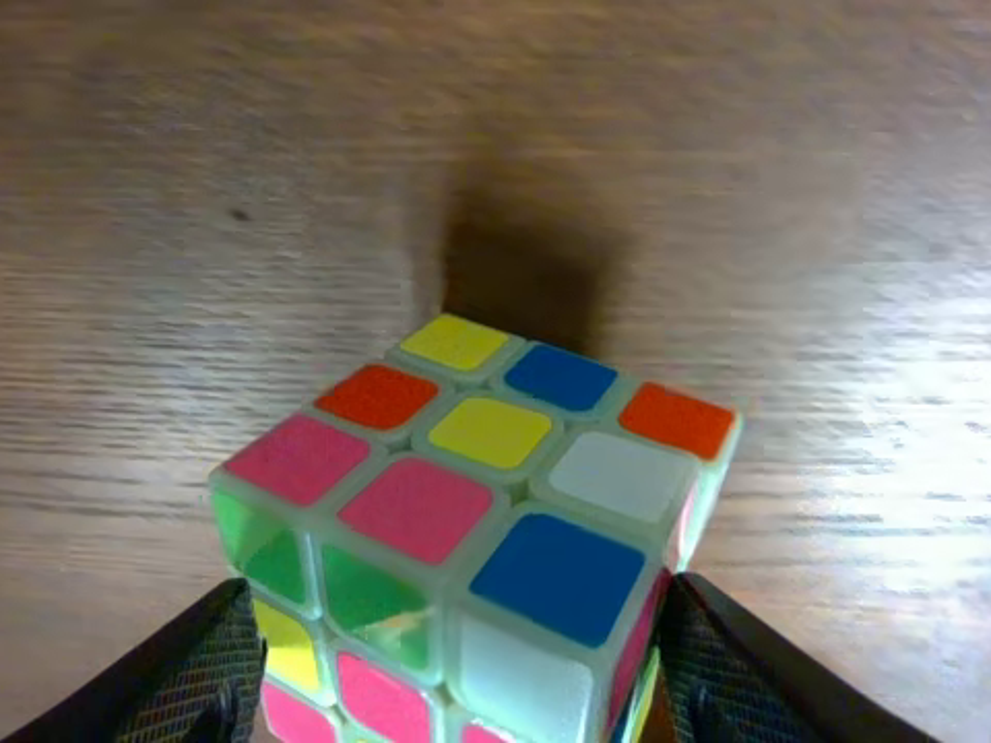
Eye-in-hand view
<question>To center the cube at pixel [477, 525] on the gripper's axis, what sideways and vertical motion is required (cm)? Roughly is fine.</question>
<answer>0cm to the right, 2cm up</answer>
<question>What's the camera depth reading for the cube at pixel [477, 525] (cm)? Roughly is fine.</question>
<answer>About 8cm</answer>
